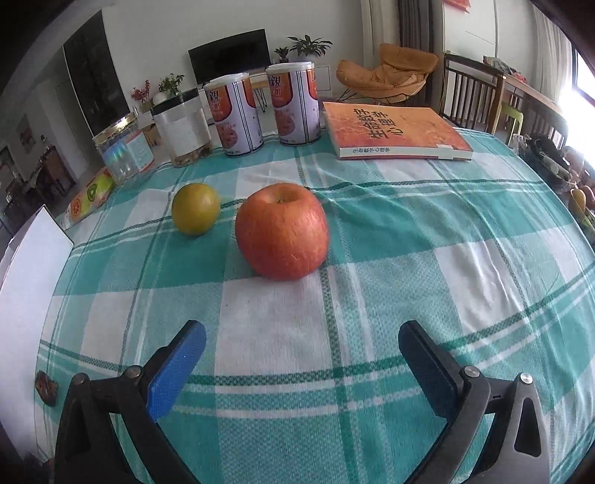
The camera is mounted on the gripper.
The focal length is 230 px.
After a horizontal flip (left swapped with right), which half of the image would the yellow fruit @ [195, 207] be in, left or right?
right
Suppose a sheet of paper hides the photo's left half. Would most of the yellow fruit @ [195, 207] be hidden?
yes
